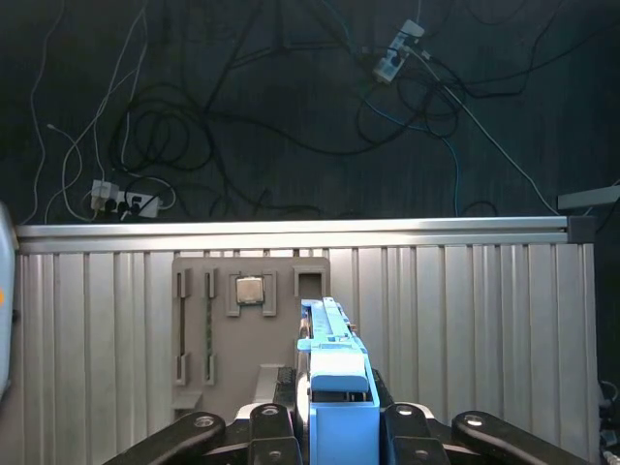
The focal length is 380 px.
Query: Distance of the ribbed table at (465, 330) relative to the spot at (441, 439)?
a: 66.0 cm
b: 45.6 cm
Result: b
Query: How much farther from the viewer is the spot at (355, 147) than the grey tray at (247, 350)?
a: 36.5 cm
b: 126.2 cm
c: 83.4 cm
d: 55.2 cm
Result: c
Query: Where along the depth axis is the spot at (31, 119), counting from the camera?
a: 130.4 cm
b: 201.2 cm
Result: a
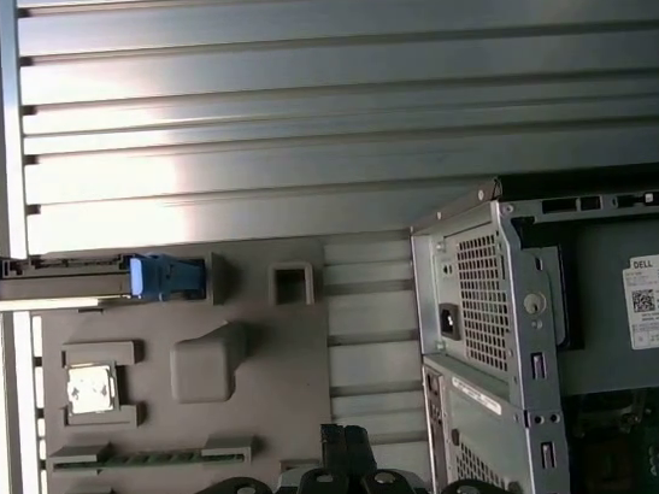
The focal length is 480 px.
Query: Distance of the slatted table at (225, 116) relative to the grey fixture plate at (284, 404)?
a: 12.0 cm
b: 23.0 cm
Result: b
Query: How much farther from the viewer is the slatted table at (225, 116) than the computer case at (490, 322)?
a: 11.0 cm
b: 19.7 cm
c: 3.5 cm
d: 6.2 cm
Result: a
Query: Where along the depth axis is the disk at (56, 288), counting from the camera?
a: 21.2 cm
b: 36.5 cm
Result: a
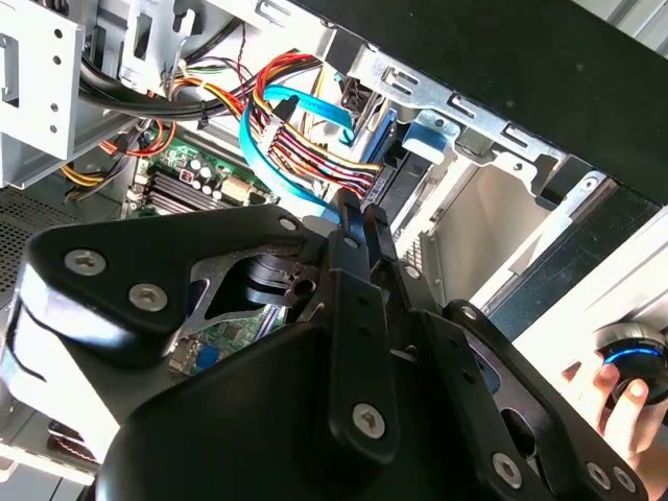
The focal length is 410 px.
Query: Distance of the disk at (395, 188) relative to the spot at (613, 72)?
a: 8.4 cm
b: 4.5 cm
c: 1.3 cm
d: 2.4 cm
Result: a
Query: How much farther from the viewer is the spot at (164, 81) than the spot at (613, 72)?
a: 13.7 cm
b: 21.7 cm
c: 8.6 cm
Result: a
Query: Where along the depth axis is the disk at (395, 188), counting from the camera?
a: 17.9 cm
b: 12.6 cm
Result: a
